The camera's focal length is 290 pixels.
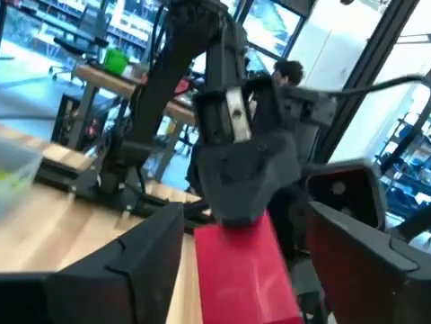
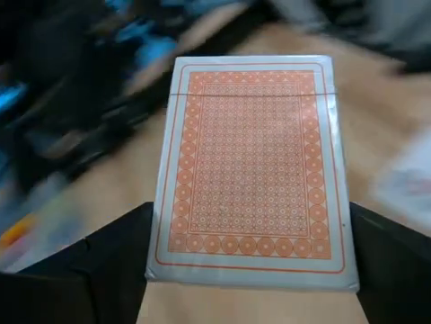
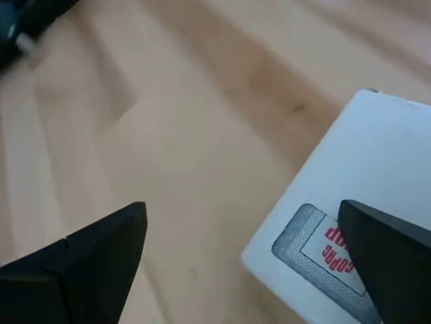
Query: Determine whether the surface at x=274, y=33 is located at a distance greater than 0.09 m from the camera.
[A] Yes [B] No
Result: [A]
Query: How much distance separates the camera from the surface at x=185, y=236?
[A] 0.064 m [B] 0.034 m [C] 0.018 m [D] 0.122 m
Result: [D]
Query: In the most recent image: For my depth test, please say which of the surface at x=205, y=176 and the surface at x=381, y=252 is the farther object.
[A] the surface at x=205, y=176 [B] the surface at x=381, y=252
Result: [A]
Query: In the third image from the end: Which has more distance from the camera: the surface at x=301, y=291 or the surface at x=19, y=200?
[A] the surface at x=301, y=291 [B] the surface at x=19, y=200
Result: [B]
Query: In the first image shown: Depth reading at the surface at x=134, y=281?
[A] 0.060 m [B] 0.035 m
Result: [A]
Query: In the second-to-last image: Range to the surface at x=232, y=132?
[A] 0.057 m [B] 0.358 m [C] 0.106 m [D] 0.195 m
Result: [C]
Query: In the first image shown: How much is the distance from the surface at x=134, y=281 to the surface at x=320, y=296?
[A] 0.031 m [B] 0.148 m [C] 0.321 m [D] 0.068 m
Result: [B]
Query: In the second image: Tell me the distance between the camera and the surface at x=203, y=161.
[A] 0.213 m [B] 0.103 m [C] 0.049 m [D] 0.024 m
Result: [B]
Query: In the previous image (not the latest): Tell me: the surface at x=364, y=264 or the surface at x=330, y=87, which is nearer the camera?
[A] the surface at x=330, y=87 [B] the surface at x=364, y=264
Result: [B]
